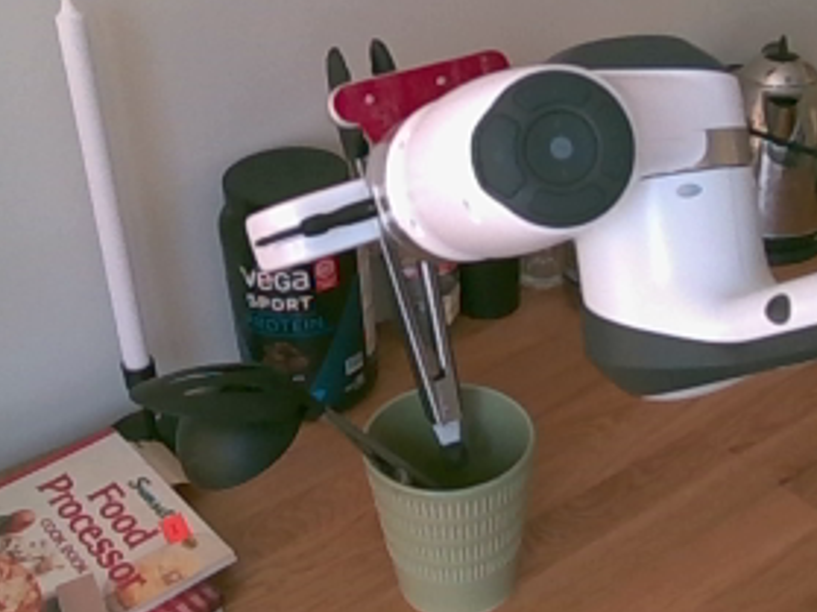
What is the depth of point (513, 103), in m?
0.502
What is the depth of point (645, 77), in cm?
55.4
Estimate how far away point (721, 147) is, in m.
0.566
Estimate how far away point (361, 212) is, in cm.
63.4
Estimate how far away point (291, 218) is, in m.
0.641
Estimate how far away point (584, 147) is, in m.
0.504
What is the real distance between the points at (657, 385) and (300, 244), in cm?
21.2
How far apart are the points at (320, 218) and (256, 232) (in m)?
0.068
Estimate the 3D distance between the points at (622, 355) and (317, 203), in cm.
19.2
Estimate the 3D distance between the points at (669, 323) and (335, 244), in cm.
19.7
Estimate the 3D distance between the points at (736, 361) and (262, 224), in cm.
28.1
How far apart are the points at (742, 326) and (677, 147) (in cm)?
9.0
